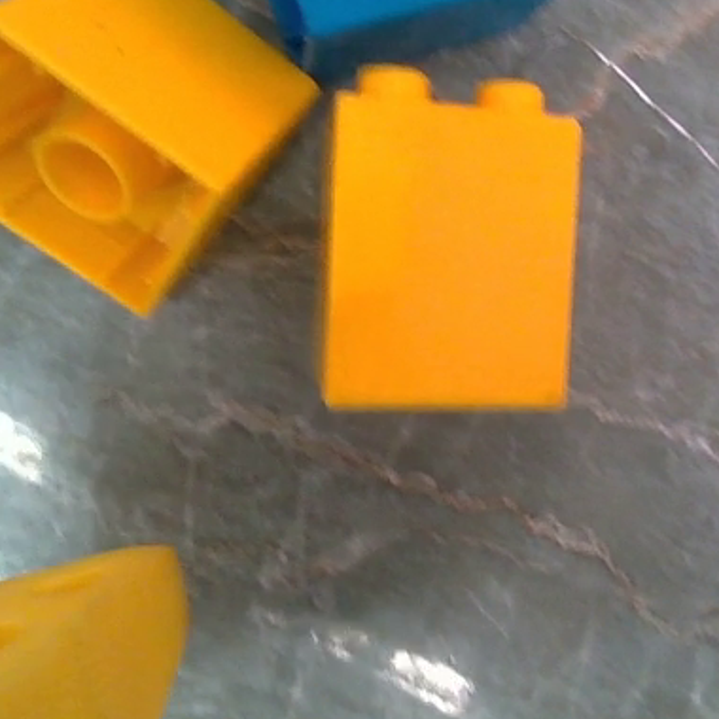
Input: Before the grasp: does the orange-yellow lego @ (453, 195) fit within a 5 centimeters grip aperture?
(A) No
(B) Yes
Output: B
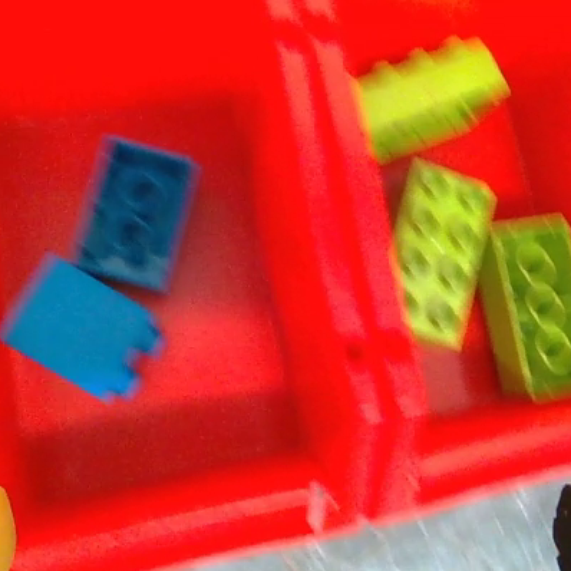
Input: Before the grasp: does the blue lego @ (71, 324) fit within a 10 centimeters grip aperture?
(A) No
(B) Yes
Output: B
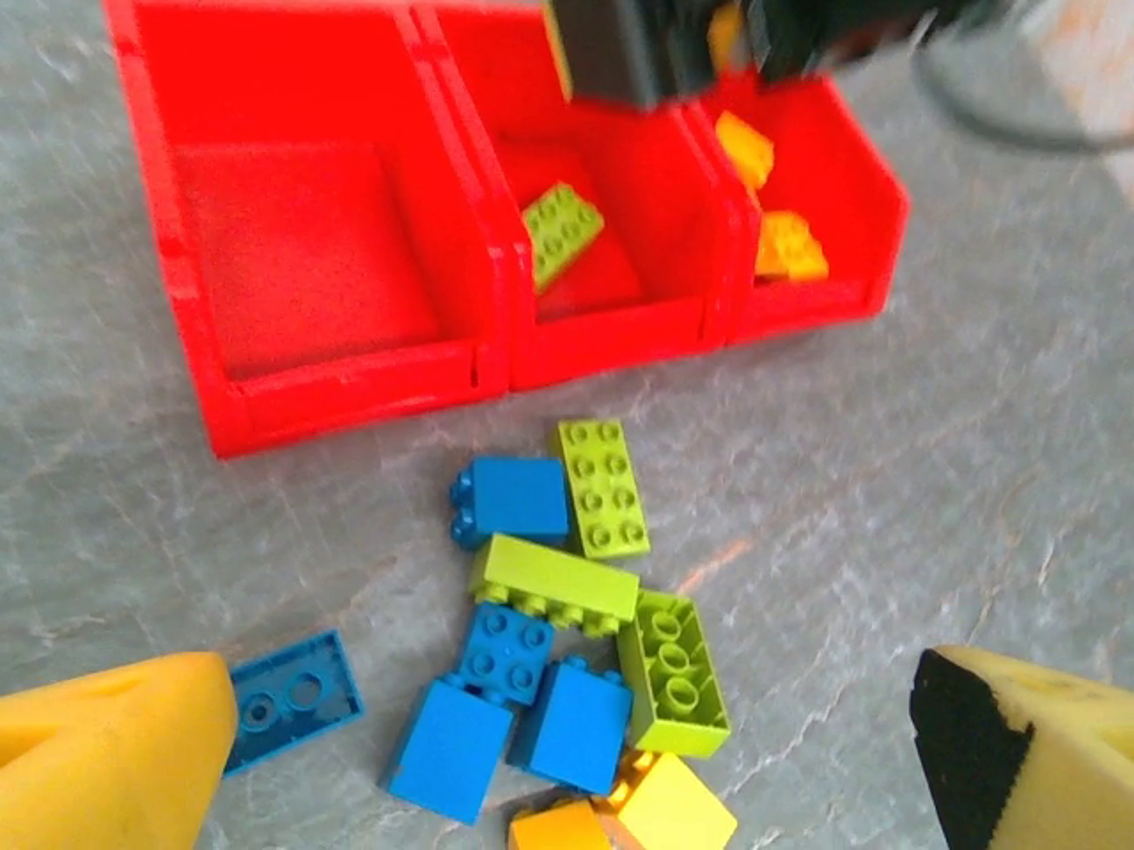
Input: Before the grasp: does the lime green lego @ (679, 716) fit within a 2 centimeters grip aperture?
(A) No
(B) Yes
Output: A
